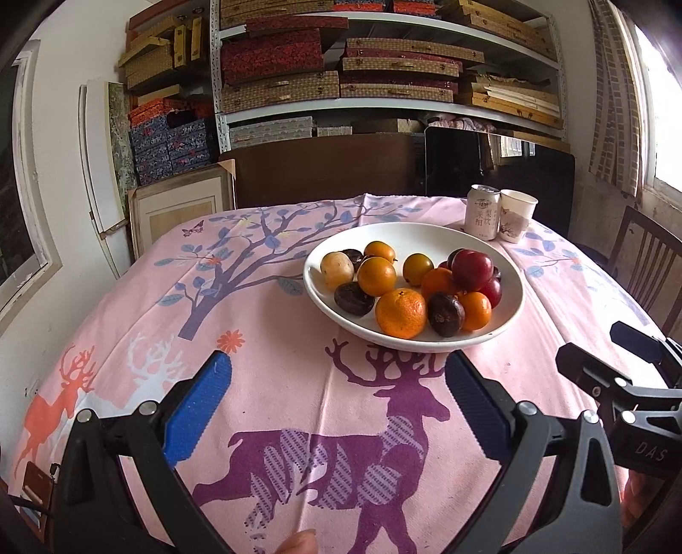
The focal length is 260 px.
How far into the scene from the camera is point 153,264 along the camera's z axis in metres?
0.39

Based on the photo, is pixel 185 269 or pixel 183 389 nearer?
pixel 183 389

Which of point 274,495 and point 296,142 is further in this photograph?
point 296,142

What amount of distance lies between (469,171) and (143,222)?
160.8cm

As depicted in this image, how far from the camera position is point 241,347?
239 millimetres

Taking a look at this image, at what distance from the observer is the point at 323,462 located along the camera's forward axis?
147 mm

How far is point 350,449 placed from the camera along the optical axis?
154 millimetres

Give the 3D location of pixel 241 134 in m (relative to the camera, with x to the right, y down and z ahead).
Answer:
(-0.452, -0.689, 1.039)

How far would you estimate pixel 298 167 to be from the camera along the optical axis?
1.08m

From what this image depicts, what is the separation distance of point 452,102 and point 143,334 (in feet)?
4.48

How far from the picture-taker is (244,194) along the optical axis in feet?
3.66

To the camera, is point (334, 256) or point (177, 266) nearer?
point (334, 256)

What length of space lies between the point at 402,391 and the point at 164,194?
4.394 ft

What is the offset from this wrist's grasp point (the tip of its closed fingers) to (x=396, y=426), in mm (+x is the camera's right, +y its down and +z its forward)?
(43, 71, 36)

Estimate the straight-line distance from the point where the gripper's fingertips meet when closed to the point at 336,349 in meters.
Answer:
0.11

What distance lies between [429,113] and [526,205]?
3.283 ft

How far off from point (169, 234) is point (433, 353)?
0.60 meters

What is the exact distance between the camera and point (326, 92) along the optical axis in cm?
92.4

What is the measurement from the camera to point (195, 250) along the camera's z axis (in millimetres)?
442

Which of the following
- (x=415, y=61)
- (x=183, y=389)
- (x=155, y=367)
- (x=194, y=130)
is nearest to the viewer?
(x=183, y=389)

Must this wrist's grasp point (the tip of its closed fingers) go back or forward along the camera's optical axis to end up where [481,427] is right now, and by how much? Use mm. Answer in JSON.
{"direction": "back", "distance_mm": 59}

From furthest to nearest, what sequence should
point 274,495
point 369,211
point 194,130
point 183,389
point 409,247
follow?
point 194,130, point 369,211, point 409,247, point 274,495, point 183,389

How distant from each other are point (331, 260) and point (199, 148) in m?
1.24

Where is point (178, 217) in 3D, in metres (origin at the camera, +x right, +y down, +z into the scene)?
(-0.769, -0.308, 1.078)

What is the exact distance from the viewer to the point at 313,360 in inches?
8.82

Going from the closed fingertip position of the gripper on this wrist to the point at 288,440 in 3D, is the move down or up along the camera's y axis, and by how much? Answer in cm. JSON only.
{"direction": "down", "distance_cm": 8.1}

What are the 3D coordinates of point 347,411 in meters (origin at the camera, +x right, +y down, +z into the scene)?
(0.008, 0.099, 0.181)
